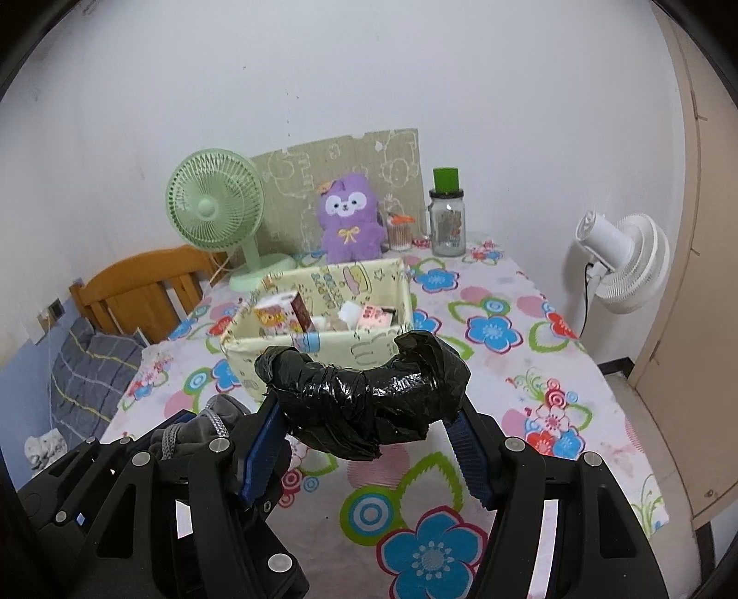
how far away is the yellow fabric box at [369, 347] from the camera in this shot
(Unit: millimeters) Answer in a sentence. The distance between the lens and the yellow fabric box at [369, 347] is 255mm.
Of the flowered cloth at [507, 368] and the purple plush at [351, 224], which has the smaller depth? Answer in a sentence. The flowered cloth at [507, 368] and the purple plush at [351, 224] differ in depth, and the closer of them is the flowered cloth.
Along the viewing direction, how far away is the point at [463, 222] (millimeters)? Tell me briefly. The point at [463, 222] appears at a camera distance of 541mm.
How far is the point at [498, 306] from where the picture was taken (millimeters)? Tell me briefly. The point at [498, 306] is at a depth of 416mm.
